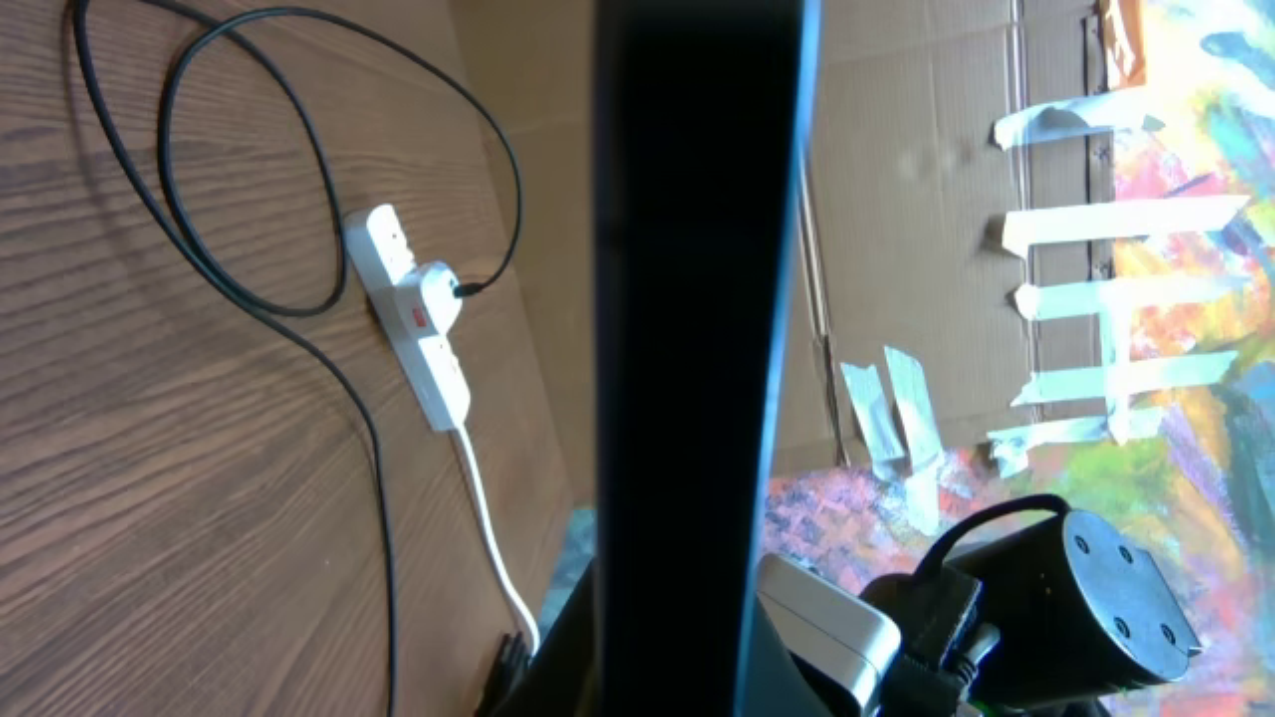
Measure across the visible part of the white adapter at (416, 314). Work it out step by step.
True size ~ 6.5 cm
Edge pixels: (384, 330), (456, 296)
Size in the image = sqrt((456 - 384)**2 + (330 - 296)**2) = 80 px
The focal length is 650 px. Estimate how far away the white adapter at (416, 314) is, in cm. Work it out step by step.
Distance from the camera = focal length * true size / size in the image = 650 * 6.5 / 80 = 52.8 cm
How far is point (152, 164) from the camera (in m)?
0.33
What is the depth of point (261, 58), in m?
0.43
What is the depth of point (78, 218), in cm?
28.2
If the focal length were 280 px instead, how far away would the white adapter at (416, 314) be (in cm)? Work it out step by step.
Distance from the camera = focal length * true size / size in the image = 280 * 6.5 / 80 = 22.8 cm
